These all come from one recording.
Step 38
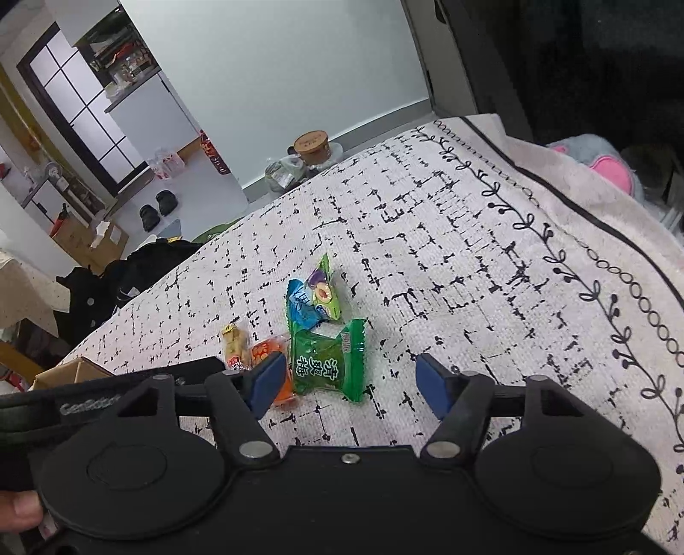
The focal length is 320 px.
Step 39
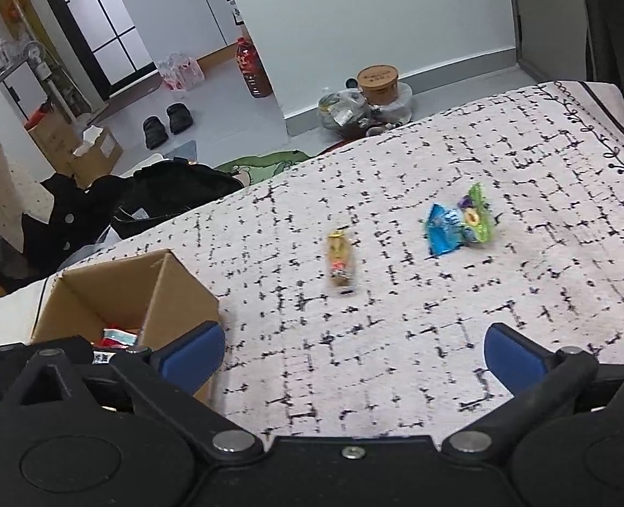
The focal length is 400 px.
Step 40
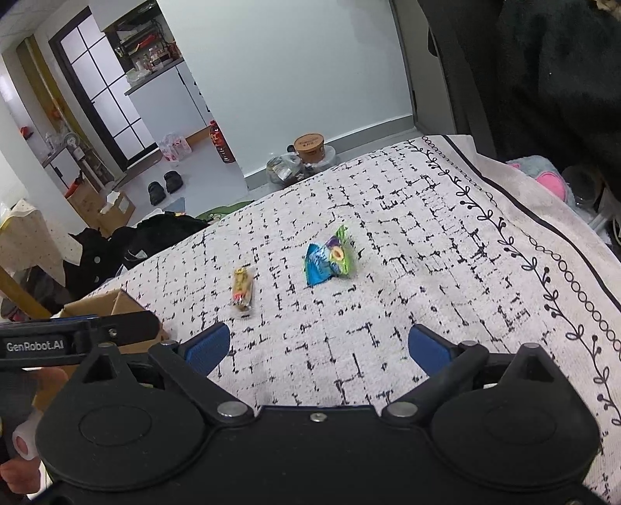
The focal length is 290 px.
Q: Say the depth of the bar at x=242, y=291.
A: About 31.8 centimetres.
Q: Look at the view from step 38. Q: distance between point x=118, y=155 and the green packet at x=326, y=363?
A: About 324.3 centimetres.
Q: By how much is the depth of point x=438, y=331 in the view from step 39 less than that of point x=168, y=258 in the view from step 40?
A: 14.2 centimetres.
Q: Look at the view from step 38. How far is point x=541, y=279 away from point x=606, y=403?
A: About 9.5 centimetres.
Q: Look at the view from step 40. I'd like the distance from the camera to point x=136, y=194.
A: About 202.0 centimetres.
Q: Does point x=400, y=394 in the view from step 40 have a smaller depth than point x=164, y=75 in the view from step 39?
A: Yep.
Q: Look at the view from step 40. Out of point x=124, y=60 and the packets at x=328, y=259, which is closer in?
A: The packets at x=328, y=259.
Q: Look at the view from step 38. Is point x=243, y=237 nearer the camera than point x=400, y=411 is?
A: Nope.
